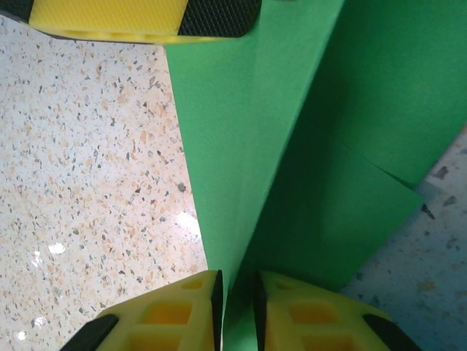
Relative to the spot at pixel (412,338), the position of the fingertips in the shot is higher.
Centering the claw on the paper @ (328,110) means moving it 2.4 centimeters to the right and 5.5 centimeters up.
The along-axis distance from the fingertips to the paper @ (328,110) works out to 0.9 centimeters.
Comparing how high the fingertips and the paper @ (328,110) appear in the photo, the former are lower.
